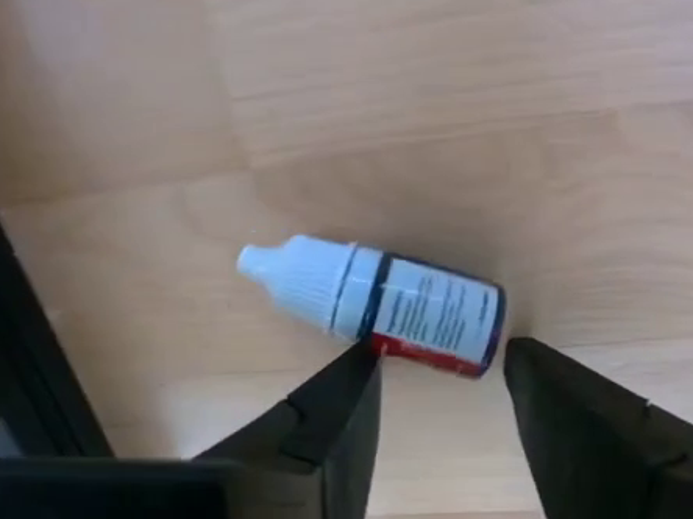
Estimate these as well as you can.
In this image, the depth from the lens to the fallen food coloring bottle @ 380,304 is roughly 8.8 cm.
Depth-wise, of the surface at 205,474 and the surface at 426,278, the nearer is the surface at 205,474.
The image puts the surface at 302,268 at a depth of 9.2 cm.
